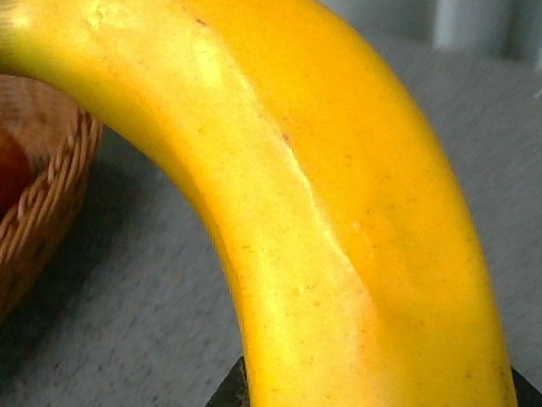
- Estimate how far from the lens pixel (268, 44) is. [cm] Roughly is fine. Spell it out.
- Eight centimetres.
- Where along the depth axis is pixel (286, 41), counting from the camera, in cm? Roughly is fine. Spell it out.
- Eight centimetres.
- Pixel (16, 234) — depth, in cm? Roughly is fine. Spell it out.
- Twenty-nine centimetres.
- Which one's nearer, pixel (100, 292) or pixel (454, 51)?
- Pixel (100, 292).
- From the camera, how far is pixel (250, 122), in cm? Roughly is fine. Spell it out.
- Eight centimetres.
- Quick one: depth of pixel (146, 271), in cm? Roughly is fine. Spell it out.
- Thirty-three centimetres.
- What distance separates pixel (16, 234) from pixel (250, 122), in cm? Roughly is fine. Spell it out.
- Twenty-four centimetres.
